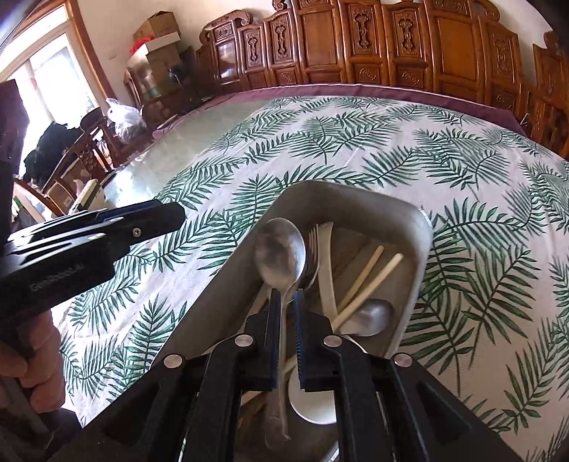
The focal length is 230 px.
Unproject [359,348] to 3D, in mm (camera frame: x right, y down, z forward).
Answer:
(28, 43, 72)

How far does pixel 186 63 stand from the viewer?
1394 mm

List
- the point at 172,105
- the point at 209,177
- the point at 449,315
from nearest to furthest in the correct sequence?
the point at 449,315, the point at 209,177, the point at 172,105

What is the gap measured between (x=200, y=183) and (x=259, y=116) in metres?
0.269

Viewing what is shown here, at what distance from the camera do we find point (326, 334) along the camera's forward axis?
0.282ft

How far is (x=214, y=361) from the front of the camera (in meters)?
0.066

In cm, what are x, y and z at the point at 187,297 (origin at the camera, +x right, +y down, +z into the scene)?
(-9.9, 6.7, 20.9)

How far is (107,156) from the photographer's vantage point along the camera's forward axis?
3.798 feet

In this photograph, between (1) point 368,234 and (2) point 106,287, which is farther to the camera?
(2) point 106,287

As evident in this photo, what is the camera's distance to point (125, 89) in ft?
4.313

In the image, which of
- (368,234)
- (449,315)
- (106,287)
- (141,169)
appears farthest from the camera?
(141,169)

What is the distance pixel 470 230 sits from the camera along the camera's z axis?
0.175 metres

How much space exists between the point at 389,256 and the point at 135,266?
306mm

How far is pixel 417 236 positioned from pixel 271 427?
178mm

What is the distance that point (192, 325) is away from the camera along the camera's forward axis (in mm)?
137

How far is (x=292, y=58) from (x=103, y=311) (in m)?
1.402

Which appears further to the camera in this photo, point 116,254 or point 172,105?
point 172,105

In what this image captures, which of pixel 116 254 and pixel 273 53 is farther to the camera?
pixel 273 53

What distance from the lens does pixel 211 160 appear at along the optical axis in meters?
0.399

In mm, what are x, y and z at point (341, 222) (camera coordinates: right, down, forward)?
(52, -8, 205)

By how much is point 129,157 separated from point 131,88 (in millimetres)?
706

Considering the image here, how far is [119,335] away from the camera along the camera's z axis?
194 mm

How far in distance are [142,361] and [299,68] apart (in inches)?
55.12
